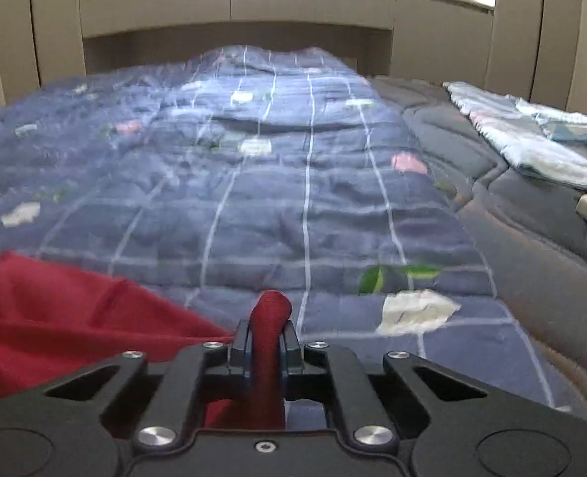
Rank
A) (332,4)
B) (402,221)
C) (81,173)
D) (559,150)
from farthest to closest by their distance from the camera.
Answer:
(332,4) > (559,150) > (81,173) > (402,221)

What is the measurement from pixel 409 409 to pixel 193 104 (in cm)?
58.4

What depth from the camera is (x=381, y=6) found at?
1260 mm

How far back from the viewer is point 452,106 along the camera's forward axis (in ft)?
2.55

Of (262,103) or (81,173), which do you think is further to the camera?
(262,103)

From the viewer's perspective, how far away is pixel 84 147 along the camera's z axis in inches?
17.42

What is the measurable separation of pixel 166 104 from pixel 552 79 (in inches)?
69.80

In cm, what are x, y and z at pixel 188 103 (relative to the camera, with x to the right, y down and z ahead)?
(-17.2, -22.6, 57.2)

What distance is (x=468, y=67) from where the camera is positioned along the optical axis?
4.531ft

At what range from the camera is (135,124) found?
1.695 feet

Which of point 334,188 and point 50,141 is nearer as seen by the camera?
point 334,188

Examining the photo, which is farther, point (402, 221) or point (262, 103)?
point (262, 103)

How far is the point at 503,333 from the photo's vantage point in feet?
0.60

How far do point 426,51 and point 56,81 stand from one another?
140.8 cm

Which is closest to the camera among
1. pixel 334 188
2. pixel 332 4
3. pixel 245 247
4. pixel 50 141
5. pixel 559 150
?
pixel 245 247

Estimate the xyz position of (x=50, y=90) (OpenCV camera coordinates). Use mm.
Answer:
(-669, -418, 811)

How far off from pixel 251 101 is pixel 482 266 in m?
0.44

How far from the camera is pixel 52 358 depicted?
0.15 metres

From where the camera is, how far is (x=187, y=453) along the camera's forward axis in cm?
5.1

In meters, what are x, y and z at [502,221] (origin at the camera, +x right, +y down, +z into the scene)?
(0.236, -0.019, 0.371)

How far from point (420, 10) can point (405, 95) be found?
781 millimetres

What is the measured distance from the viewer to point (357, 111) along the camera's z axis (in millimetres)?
503

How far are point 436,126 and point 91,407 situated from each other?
702 millimetres
